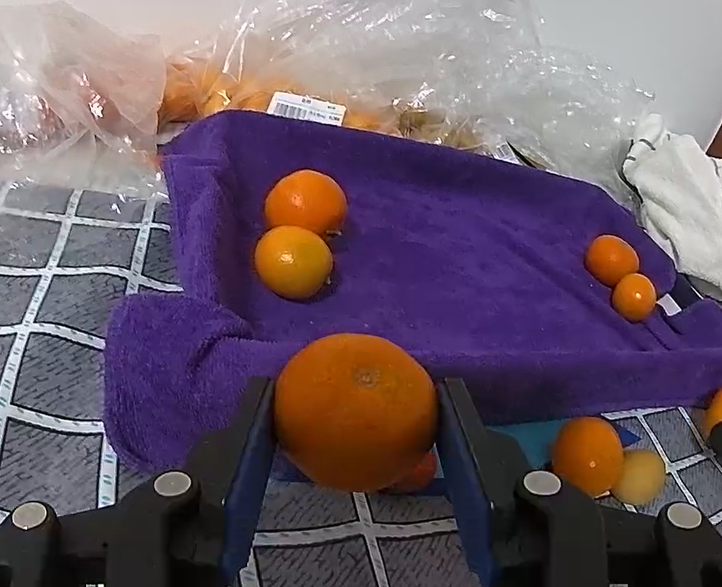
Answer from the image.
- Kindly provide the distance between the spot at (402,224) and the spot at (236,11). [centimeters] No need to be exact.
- My estimate is 23 centimeters.
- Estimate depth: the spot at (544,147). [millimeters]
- Maybe 451 millimeters.
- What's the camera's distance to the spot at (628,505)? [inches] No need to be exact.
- Roughly 7 inches.
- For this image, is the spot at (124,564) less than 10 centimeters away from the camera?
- yes
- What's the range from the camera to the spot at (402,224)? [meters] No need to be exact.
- That's 0.31 meters.
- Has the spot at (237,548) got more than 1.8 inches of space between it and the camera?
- yes
